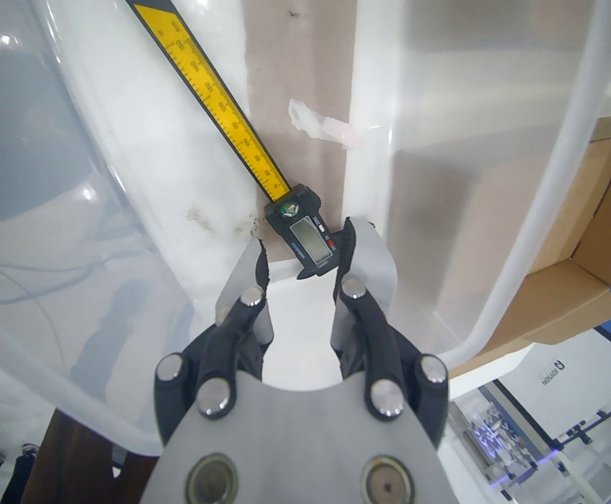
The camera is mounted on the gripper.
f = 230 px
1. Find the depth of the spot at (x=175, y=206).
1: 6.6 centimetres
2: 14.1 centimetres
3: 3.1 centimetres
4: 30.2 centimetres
2: 14.1 centimetres
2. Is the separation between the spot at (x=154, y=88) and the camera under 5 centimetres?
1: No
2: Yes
1: No
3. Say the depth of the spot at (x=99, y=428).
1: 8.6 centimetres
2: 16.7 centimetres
1: 8.6 centimetres
